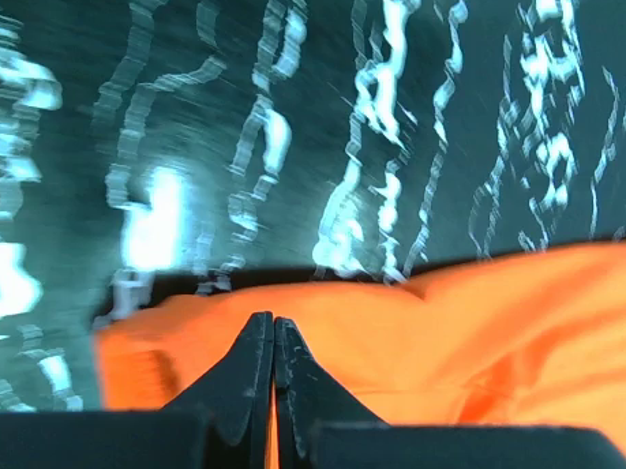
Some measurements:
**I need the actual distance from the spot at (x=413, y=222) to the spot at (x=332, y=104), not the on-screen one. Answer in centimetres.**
about 8.0 centimetres

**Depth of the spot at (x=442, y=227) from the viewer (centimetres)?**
about 29.9 centimetres

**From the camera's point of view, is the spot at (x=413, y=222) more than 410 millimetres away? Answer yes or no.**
no

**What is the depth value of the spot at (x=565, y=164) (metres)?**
about 0.332 metres

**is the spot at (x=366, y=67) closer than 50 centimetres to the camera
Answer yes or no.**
yes

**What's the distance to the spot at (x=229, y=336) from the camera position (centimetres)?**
about 24.1 centimetres

